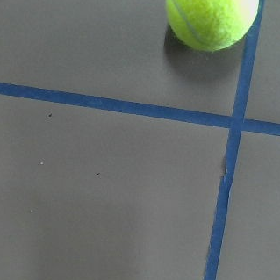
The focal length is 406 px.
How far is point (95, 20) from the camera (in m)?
0.344
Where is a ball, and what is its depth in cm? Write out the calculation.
Location: (211, 17)
Opposite edges: (168, 20), (254, 20)
Apparent size = 254 - 168 = 86 px
Physical size: about 6.2 cm
Depth = focal length * physical size / apparent size = 406 * 6.2 / 86 = 29.3 cm
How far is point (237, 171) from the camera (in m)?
0.342
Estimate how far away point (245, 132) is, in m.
0.340
